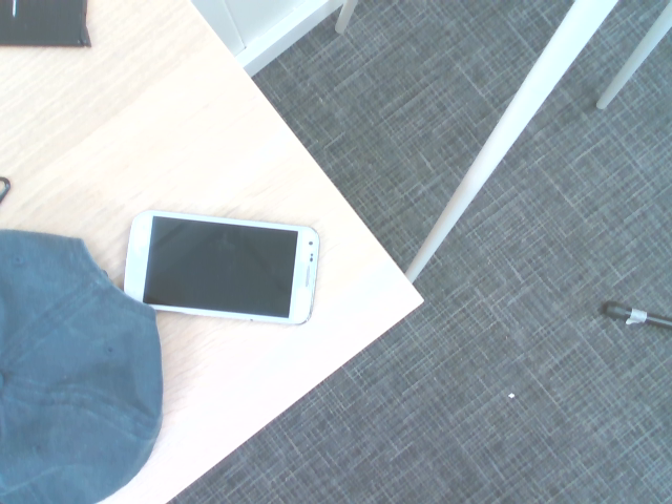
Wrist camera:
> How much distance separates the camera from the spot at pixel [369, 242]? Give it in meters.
0.439 m
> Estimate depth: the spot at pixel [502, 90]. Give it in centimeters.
111.4 cm
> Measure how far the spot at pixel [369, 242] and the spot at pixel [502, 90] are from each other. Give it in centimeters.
77.4 cm
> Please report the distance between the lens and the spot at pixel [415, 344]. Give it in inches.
43.4 in
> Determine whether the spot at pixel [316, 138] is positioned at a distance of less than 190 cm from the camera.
Yes
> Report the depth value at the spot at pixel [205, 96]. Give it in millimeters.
440 mm
